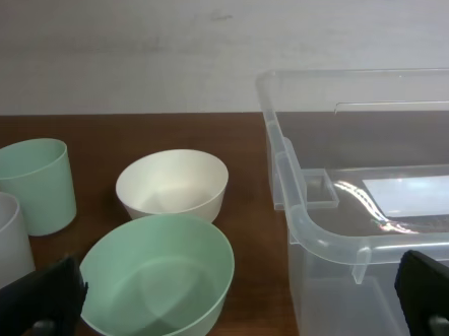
Query: To centre the pale green cup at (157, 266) in the frame, would a right or left pan of the camera help?
Result: Left
Query: From the middle of the image, which direction, left or right, should a sideways sweep go so that it reaches the border having never met the pale green cup?
Result: Right
